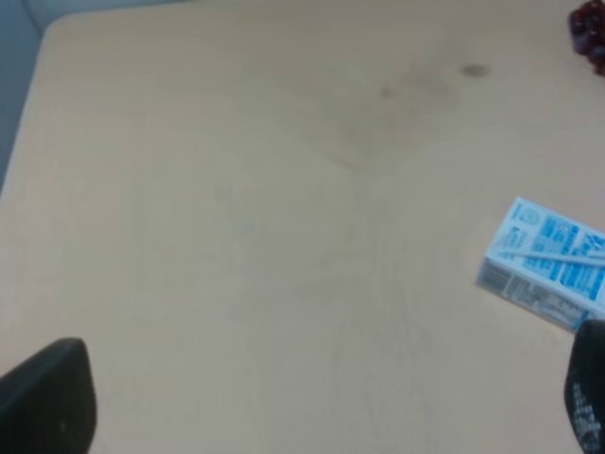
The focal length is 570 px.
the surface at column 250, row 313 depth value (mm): 443
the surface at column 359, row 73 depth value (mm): 585
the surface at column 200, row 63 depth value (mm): 604
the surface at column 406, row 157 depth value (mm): 522
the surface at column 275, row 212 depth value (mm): 496
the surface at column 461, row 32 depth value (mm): 609
